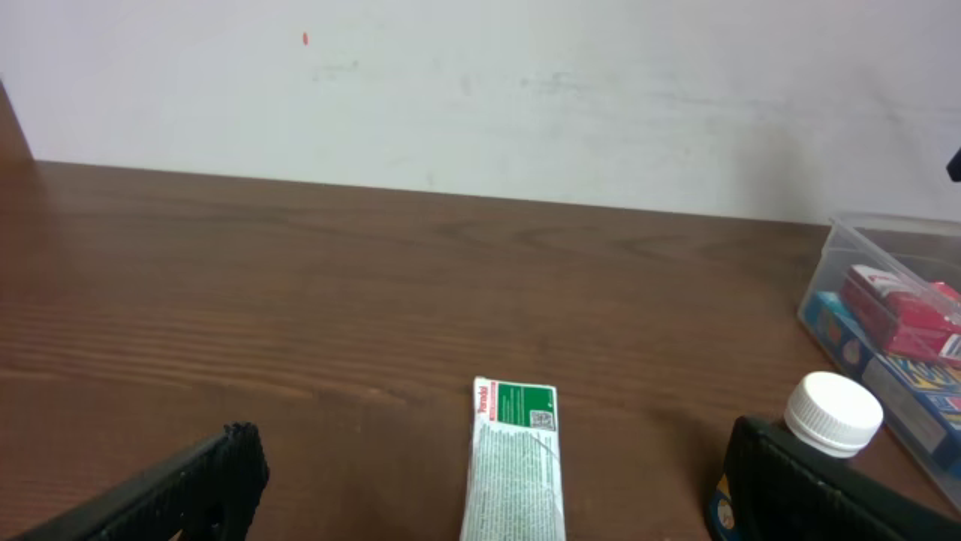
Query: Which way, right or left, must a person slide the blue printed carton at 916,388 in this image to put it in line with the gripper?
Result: left
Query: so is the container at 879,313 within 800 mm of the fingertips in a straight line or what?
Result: yes
